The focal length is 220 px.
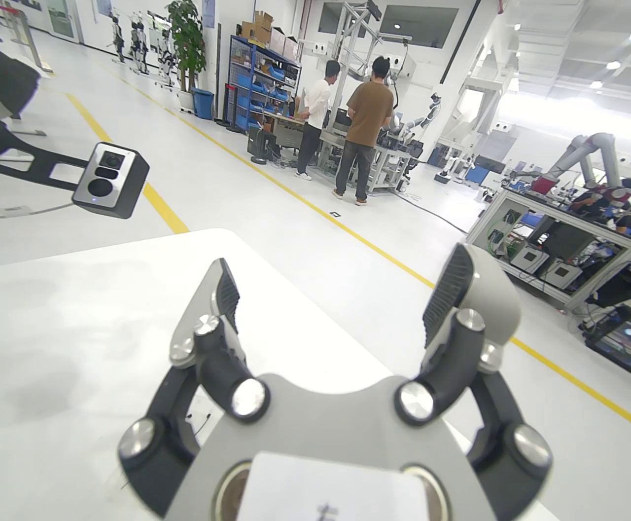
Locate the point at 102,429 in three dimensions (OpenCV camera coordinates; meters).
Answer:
(-0.280, 0.224, 0.263)

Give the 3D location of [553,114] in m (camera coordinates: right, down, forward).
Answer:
(4.746, -2.801, 4.756)

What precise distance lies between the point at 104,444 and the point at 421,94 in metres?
6.925

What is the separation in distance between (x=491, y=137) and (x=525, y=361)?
586.0cm

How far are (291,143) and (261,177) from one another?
4.673 ft

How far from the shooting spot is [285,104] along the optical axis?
13.874 ft

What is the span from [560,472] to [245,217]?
2.522 m

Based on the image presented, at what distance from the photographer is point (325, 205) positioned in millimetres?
2933

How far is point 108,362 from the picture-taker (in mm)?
320

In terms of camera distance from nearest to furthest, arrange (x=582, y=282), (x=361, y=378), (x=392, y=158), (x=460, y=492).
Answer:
1. (x=460, y=492)
2. (x=361, y=378)
3. (x=582, y=282)
4. (x=392, y=158)

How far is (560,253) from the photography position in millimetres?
2454

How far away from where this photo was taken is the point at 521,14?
3975 millimetres

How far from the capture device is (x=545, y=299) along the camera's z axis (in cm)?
252.1

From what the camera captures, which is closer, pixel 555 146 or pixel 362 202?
pixel 362 202

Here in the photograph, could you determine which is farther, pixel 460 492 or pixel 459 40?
pixel 459 40

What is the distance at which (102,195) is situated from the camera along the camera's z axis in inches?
8.30

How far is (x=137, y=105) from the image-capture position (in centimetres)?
373.1

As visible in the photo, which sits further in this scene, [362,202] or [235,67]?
[235,67]

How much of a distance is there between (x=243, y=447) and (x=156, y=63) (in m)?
7.789

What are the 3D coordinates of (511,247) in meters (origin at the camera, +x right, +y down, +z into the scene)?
(2.180, 0.054, 2.692)

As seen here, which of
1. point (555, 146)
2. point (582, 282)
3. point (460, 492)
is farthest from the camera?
point (555, 146)

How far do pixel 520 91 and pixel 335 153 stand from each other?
4.781 meters

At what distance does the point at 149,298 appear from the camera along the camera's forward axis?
1.385 feet
